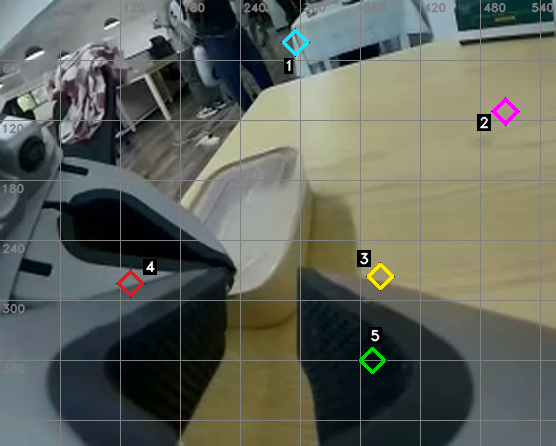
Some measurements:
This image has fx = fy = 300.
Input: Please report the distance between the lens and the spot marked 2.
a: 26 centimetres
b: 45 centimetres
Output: a: 26 centimetres
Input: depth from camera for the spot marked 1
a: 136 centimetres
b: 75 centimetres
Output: a: 136 centimetres
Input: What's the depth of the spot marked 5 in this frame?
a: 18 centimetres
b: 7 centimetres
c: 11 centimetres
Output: b: 7 centimetres
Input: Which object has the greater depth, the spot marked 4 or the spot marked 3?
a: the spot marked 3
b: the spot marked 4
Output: a: the spot marked 3
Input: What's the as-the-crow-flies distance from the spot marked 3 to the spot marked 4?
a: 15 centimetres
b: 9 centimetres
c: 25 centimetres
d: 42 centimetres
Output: a: 15 centimetres
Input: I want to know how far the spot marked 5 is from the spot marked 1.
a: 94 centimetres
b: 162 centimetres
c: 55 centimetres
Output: b: 162 centimetres
